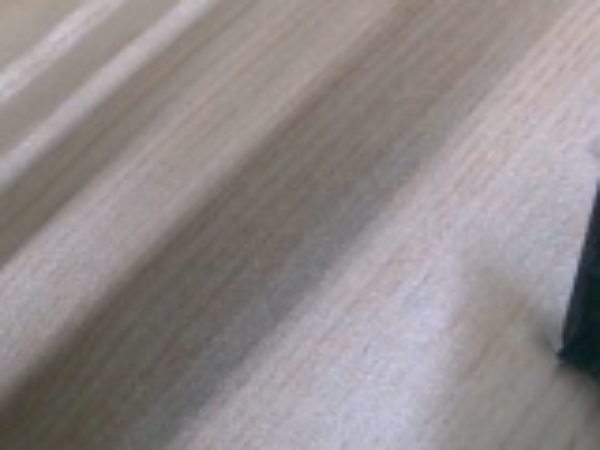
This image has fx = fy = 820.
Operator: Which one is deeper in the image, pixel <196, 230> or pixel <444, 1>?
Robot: Pixel <444, 1>
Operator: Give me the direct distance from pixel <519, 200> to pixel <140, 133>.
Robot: Around 4.9cm
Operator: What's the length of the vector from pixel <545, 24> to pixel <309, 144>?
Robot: Around 4.1cm
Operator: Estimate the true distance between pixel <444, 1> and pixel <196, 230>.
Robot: Around 5.1cm
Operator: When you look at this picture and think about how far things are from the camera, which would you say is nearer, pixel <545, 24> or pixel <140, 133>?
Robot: Pixel <140, 133>
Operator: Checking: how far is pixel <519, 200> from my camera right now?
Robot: Around 11.3cm
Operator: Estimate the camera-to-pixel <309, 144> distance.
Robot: Around 10.9cm
